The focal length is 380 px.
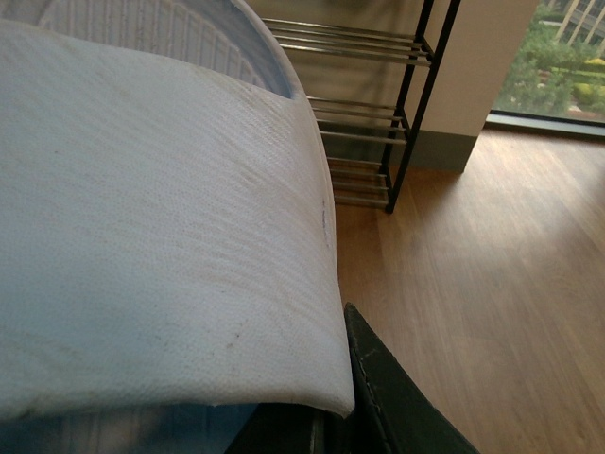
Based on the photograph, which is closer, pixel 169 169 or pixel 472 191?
pixel 169 169

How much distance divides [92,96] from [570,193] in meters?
1.299

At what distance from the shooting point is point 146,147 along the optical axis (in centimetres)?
6.5

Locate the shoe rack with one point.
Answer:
(378,113)

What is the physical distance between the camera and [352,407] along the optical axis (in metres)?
0.068

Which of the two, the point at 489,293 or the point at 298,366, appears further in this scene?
the point at 489,293

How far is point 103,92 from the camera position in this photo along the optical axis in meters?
0.067

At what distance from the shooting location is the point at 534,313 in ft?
2.388

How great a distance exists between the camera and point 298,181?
3.24 inches

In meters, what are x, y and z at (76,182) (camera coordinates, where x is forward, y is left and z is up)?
(0.060, 0.037, 0.008)

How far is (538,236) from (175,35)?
1.009 meters

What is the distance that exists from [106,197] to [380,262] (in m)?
0.755

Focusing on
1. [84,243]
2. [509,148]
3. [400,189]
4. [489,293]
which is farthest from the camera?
[509,148]

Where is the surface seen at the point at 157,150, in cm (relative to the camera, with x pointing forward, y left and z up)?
(6.6, 2.5, 1.4)

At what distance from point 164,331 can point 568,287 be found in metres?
0.941

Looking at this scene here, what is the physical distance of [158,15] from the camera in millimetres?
96

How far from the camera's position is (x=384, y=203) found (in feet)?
3.044

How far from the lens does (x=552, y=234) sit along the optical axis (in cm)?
91.9
